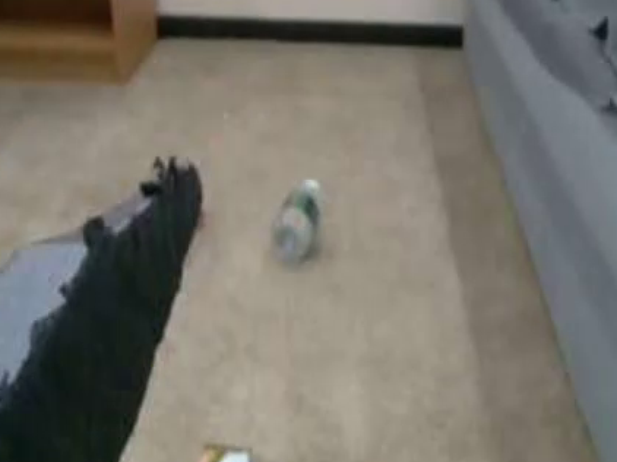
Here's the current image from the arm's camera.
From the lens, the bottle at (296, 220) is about 107.2 cm away.
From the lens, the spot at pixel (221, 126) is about 149.6 cm away.
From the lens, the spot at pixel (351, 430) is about 81.0 cm away.
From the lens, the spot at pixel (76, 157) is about 138.7 cm away.
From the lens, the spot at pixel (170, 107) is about 158.4 cm away.
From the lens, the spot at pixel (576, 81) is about 74.1 cm away.
